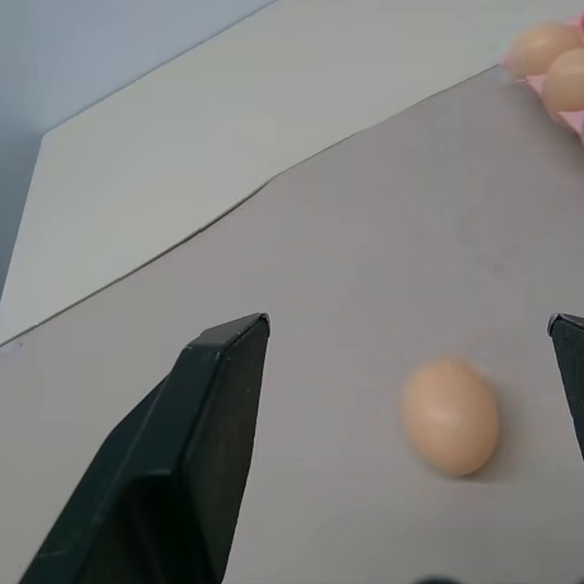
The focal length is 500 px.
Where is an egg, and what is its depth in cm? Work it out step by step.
Location: (452, 415)
Edges: (441, 359), (460, 476)
Apparent size = sqrt((460 - 441)**2 + (476 - 359)**2) = 119 px
Real size ~ 4.5 cm
Distance = focal length * real size / apparent size = 500 * 4.5 / 119 = 18.9 cm
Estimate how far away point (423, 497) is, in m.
0.201
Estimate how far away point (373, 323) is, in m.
0.266
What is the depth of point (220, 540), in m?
0.071
